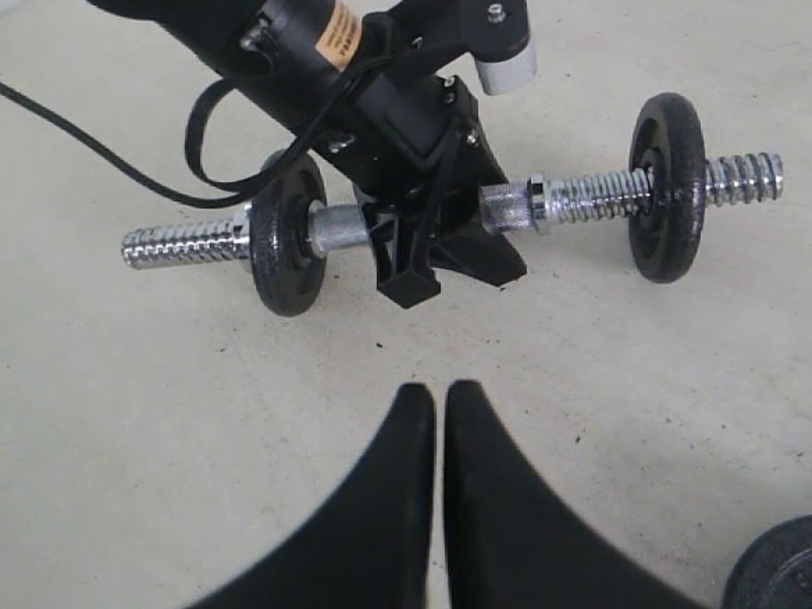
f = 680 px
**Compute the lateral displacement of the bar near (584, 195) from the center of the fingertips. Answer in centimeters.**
6.9 cm right.

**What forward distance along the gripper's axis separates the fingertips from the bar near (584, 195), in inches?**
7.9 in.

